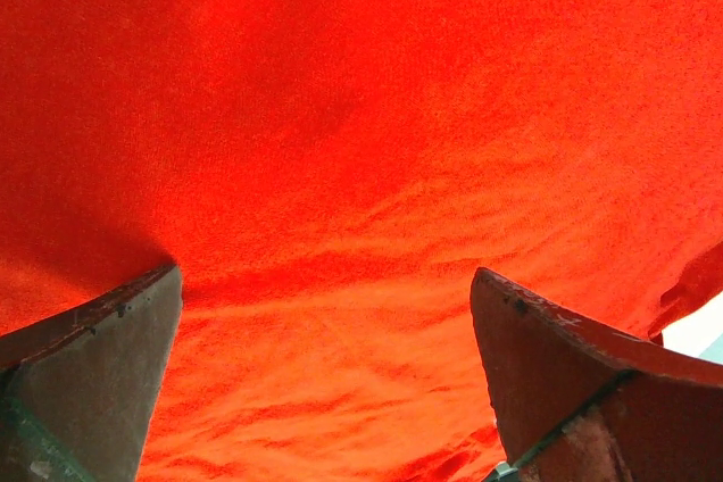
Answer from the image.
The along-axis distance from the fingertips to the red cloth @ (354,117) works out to 3.3 centimeters.
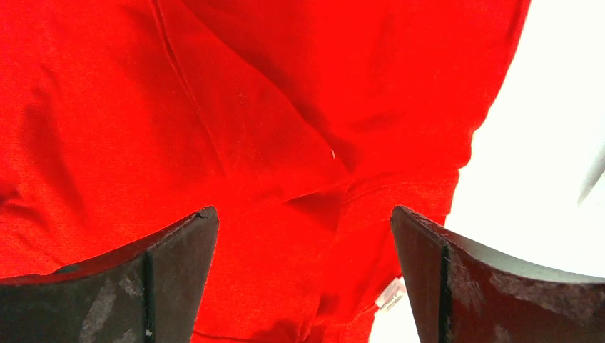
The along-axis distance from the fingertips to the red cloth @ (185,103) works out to 4.8 centimeters.
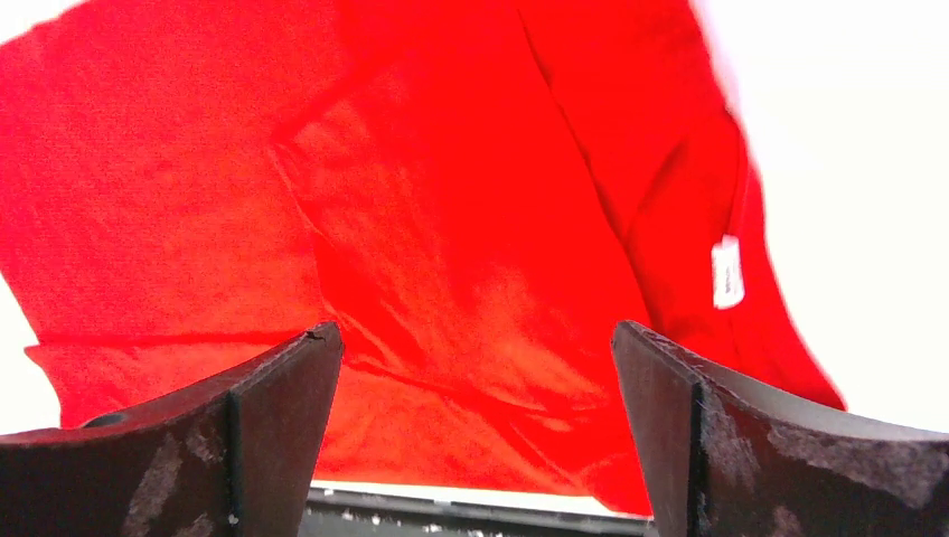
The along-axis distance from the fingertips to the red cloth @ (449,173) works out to 11.6 centimeters.
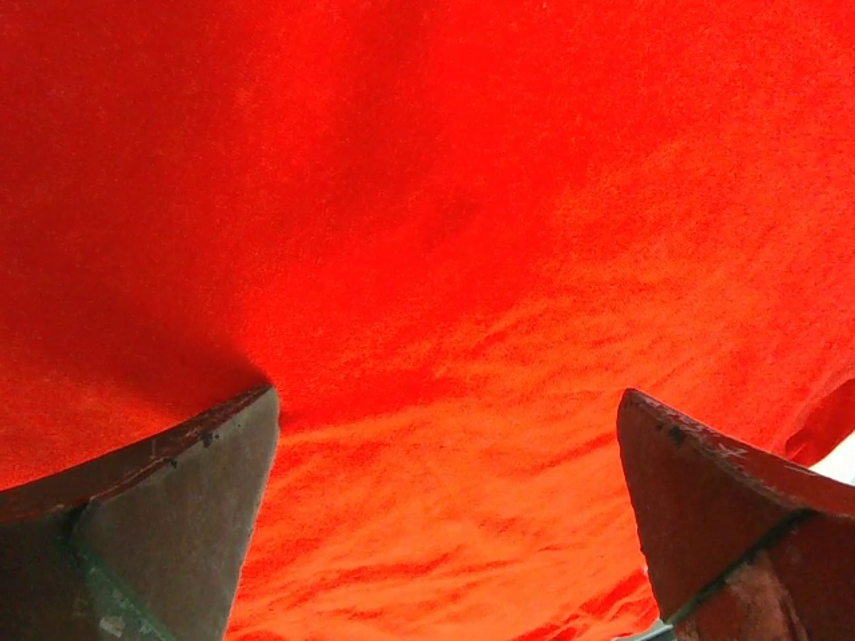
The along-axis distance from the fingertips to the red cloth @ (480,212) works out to 3.7 centimeters.
